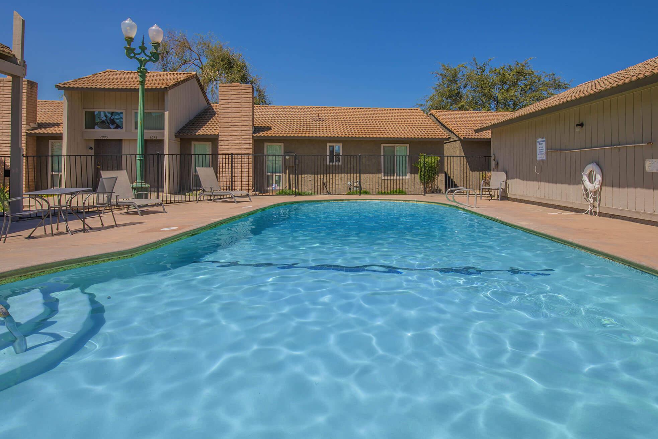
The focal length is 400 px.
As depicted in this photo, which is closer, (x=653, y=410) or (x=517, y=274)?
(x=653, y=410)

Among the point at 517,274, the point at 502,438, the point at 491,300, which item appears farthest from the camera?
the point at 517,274

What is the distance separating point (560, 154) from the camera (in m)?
10.6

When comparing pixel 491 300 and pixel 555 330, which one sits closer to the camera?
pixel 555 330

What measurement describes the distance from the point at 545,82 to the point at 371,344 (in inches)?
1254

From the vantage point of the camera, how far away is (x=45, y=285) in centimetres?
401

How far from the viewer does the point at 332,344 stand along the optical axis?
3062mm

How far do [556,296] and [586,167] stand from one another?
21.8ft

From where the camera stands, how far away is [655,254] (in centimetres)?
483

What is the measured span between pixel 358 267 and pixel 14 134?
7.00m

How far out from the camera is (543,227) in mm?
7092

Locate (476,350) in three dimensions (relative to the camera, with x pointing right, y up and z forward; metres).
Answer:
(1.05, -0.93, 2.96)

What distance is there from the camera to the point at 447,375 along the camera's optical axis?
104 inches

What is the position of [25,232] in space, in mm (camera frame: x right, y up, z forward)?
(-4979, -206, 6468)

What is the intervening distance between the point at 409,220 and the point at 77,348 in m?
7.68

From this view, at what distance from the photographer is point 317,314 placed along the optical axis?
3620 mm

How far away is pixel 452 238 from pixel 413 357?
463 cm

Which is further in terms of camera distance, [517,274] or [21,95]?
[21,95]

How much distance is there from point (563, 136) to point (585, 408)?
992 cm

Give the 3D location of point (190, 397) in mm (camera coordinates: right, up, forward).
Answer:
(-805, -1028, 2349)

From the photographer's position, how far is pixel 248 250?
20.0ft

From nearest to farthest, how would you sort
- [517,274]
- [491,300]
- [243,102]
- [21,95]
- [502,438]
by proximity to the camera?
1. [502,438]
2. [491,300]
3. [517,274]
4. [21,95]
5. [243,102]

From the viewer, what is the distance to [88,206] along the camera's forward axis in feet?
30.9
